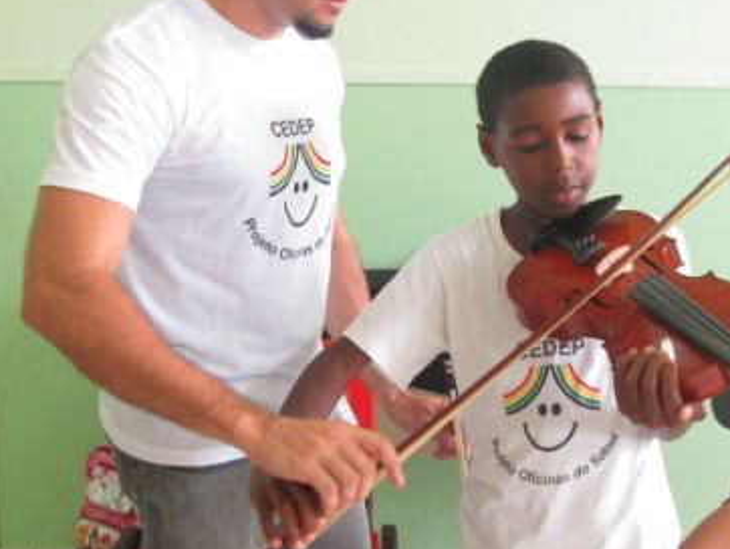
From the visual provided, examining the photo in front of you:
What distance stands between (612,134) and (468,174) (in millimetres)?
379

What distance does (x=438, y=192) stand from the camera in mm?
2595

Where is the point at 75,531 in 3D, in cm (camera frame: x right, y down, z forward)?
(-74, 66, 268)

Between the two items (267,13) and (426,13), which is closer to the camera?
(267,13)

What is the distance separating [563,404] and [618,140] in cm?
144

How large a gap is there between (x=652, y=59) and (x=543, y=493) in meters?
1.58

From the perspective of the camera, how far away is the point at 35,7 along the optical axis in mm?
2644

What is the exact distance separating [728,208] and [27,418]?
6.38ft

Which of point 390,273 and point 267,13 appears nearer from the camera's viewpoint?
point 267,13

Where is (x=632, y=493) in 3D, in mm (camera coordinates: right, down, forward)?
(326, 267, 1219)

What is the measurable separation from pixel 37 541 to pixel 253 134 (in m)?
1.99

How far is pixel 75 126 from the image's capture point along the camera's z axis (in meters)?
1.09

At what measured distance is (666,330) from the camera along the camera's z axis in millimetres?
1172

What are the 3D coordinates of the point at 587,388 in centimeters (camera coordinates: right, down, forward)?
(28, 14, 124)

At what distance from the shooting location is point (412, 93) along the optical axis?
256 cm

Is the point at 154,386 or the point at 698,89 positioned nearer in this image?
the point at 154,386

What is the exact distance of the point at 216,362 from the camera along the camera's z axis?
132 centimetres

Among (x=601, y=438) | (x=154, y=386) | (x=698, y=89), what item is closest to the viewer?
(x=154, y=386)

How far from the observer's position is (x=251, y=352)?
133 centimetres

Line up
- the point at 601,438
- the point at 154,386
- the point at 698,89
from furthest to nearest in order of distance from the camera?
the point at 698,89, the point at 601,438, the point at 154,386

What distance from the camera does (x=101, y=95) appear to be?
3.66 feet

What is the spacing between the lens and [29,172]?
2.72 m

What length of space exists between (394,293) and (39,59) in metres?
1.74
